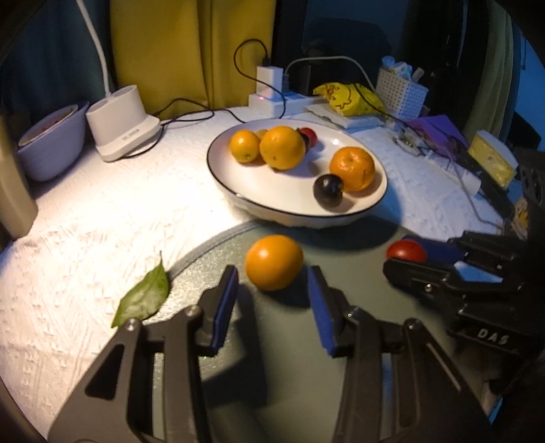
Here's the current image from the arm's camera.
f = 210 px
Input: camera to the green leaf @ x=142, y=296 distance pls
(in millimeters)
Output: About 114mm.
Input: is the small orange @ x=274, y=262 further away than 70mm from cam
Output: Yep.
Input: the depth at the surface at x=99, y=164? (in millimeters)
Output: About 210mm.
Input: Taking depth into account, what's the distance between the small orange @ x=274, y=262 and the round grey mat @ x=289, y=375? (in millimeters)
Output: About 69mm.
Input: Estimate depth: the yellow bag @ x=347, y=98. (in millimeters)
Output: About 294mm.
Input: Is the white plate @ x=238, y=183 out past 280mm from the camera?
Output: Nope.
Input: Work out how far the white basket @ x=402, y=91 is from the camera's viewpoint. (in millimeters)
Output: About 314mm.
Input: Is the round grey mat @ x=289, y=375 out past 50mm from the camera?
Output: Yep.
